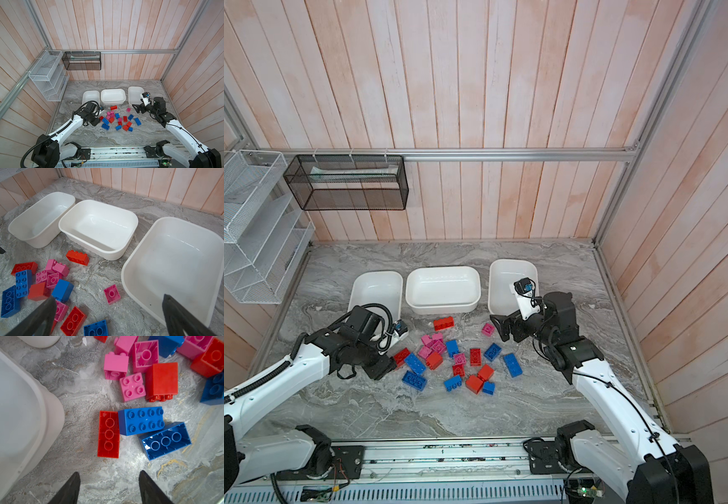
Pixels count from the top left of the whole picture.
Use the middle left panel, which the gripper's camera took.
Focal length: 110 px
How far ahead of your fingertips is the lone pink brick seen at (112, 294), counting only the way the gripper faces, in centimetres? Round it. 12 cm.
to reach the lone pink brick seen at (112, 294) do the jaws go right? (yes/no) Yes.
